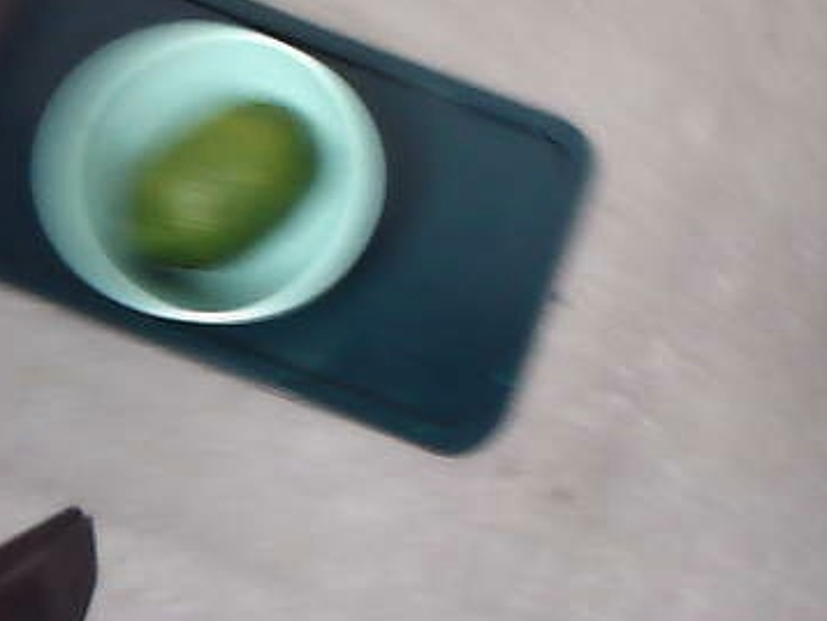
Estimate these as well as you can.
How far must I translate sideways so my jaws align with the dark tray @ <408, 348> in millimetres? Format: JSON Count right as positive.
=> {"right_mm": -30}
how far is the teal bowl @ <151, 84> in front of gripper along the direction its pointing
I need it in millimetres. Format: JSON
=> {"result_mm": 314}
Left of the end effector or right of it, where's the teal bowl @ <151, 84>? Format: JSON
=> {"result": "left"}
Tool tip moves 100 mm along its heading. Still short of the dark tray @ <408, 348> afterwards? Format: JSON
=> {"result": true}
